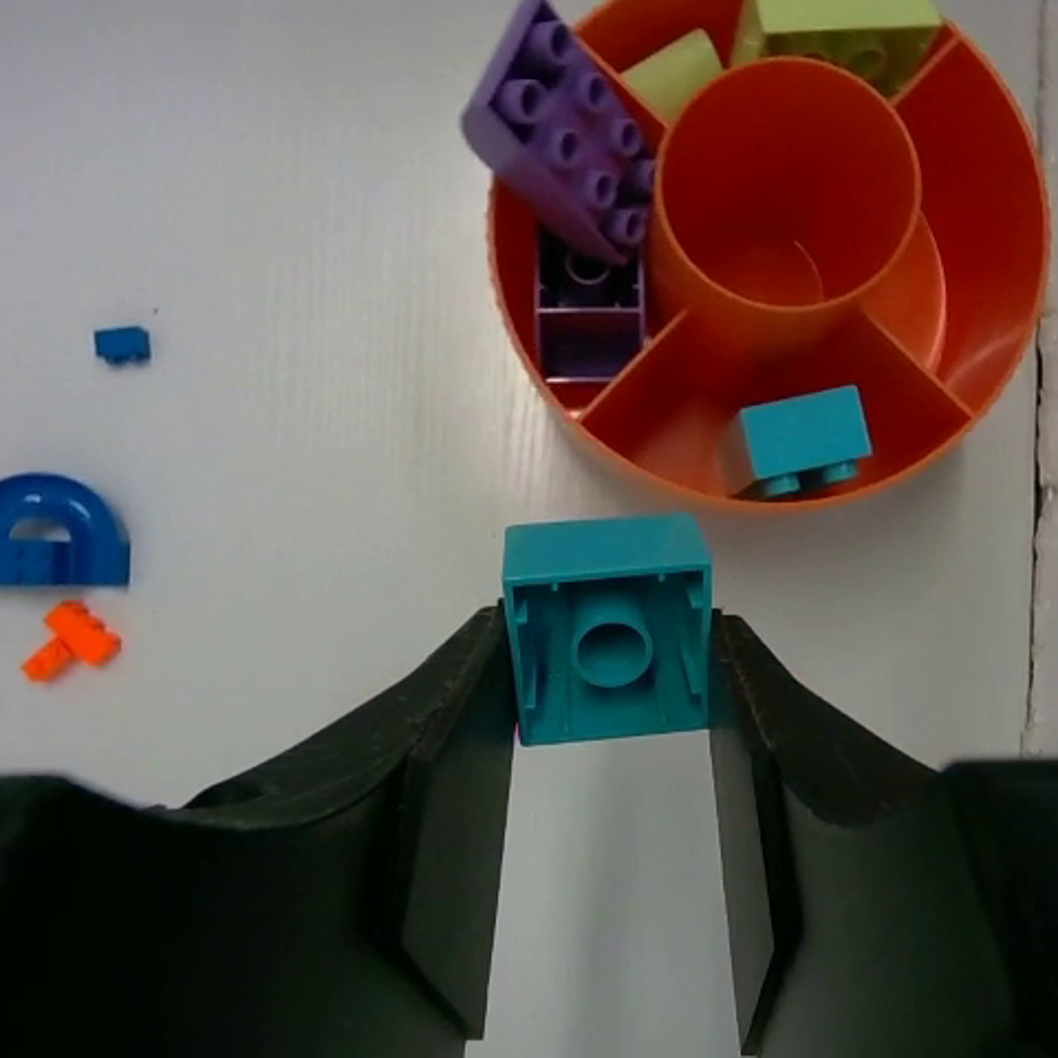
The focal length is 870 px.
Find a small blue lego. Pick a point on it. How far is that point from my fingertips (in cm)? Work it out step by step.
Where the fingertips would meet: at (615, 637), depth ~ 14.9 cm
Small blue lego: at (605, 596), depth ~ 14.3 cm
Forward = object depth - fingertip depth = 14.3 - 14.9 = -0.6 cm
Right of the fingertips ~ -0.1 cm
Down from the fingertips ~ -0.8 cm
Straight-line distance = sqrt(forward**2 + right**2 + down**2) = sqrt((-0.6)**2 + (-0.1)**2 + (-0.8)**2) = 1.0 cm
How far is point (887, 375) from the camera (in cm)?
23.5
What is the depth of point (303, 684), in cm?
30.7
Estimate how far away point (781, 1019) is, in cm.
7.7
